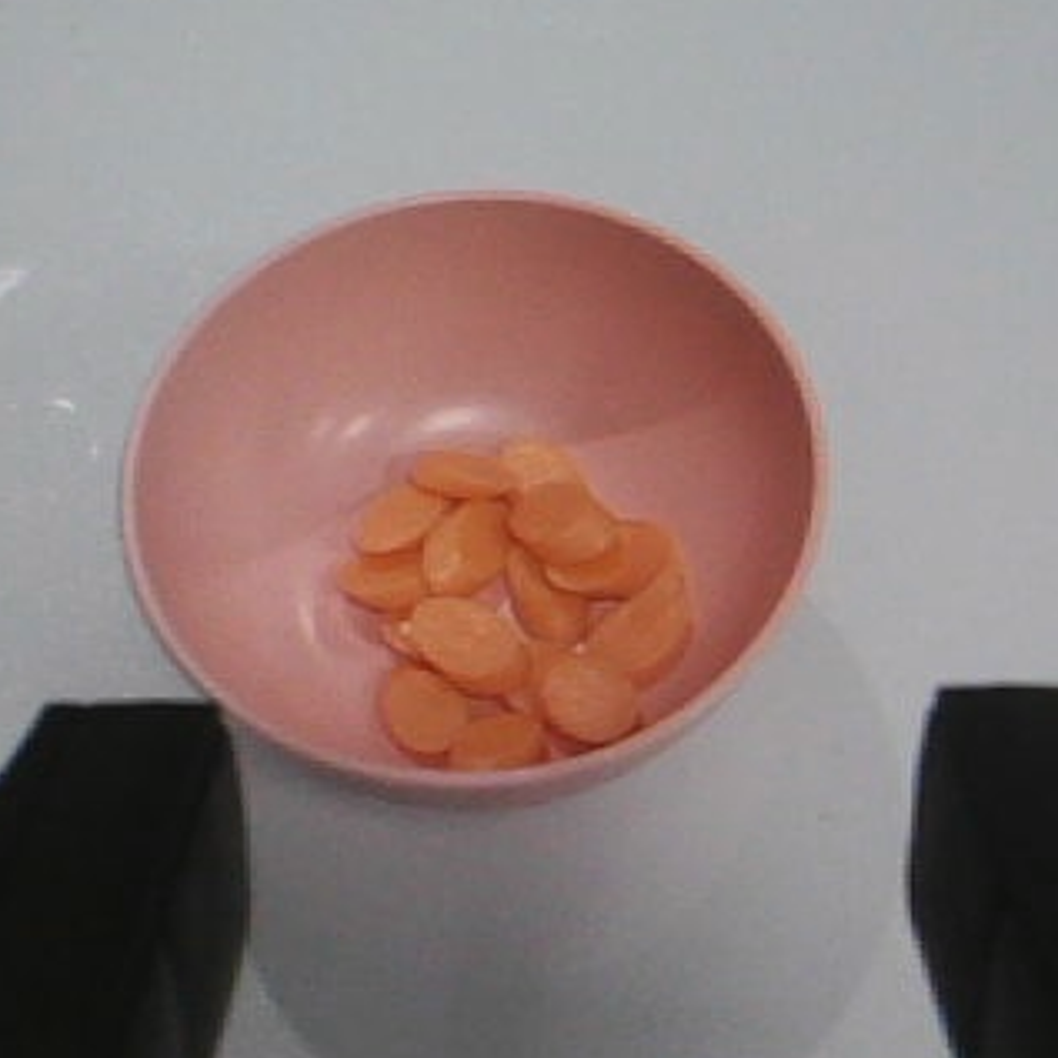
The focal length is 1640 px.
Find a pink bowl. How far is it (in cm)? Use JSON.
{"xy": [458, 318], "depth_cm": 37.6}
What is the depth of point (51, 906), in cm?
9.2
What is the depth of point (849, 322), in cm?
40.7
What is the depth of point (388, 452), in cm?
37.5
